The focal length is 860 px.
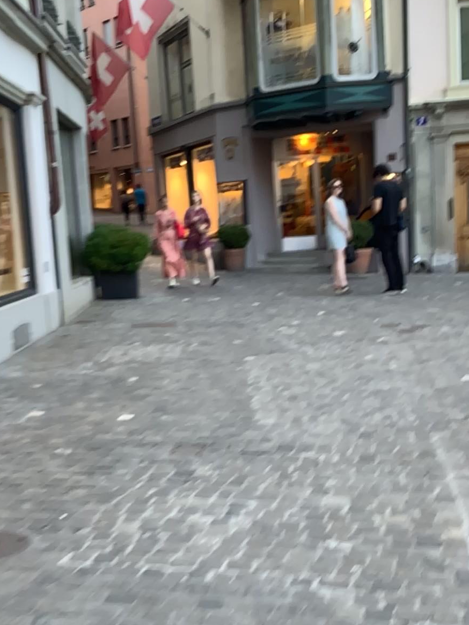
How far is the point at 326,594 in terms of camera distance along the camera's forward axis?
2.89 m

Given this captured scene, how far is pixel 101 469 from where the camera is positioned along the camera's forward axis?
4296 millimetres

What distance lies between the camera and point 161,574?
308cm

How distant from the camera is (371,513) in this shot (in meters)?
3.62

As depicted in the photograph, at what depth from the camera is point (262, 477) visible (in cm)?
414

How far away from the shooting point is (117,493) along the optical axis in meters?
3.94

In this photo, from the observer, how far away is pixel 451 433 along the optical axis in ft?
15.7

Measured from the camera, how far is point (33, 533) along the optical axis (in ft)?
11.4
